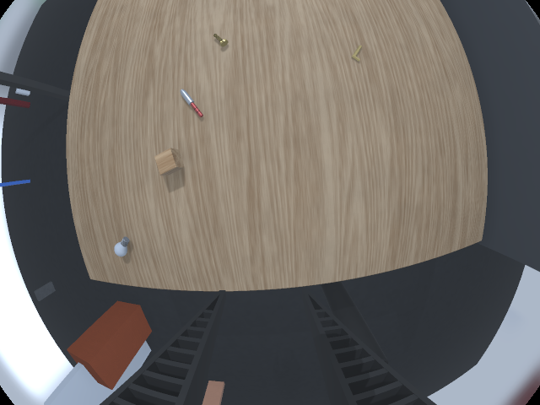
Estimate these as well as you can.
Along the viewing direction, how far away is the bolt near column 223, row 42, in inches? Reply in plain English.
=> The range from the camera to the bolt near column 223, row 42 is 9.8 inches.
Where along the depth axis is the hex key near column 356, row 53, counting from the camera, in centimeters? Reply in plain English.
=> The hex key near column 356, row 53 appears at a camera distance of 25.4 centimeters.
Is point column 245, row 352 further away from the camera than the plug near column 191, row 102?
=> Yes.
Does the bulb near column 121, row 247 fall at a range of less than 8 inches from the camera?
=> No.
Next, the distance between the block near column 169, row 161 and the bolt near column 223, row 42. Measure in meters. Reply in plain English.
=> A straight line from the block near column 169, row 161 to the bolt near column 223, row 42 would be 0.209 meters long.
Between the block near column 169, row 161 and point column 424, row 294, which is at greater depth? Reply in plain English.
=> Ranking the block near column 169, row 161 and point column 424, row 294 by depth, the farther comes out as point column 424, row 294.
